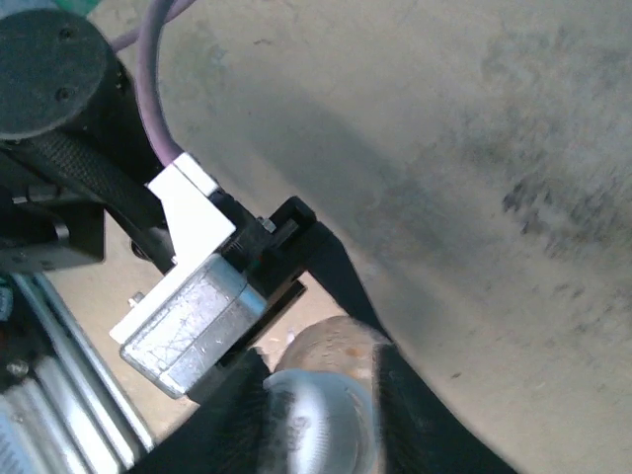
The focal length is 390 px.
larger camera distance the spot at x=58, y=166 or the pale grey bottle cap at x=320, y=426	the spot at x=58, y=166
the spot at x=474, y=118 camera range	37 cm
Distance (the spot at x=505, y=176, the pale grey bottle cap at x=320, y=426)	33 cm
the spot at x=548, y=359 z distance from camera	31 cm
estimated depth of the spot at x=87, y=53	14 cm
the spot at x=104, y=452 depth value	37 cm
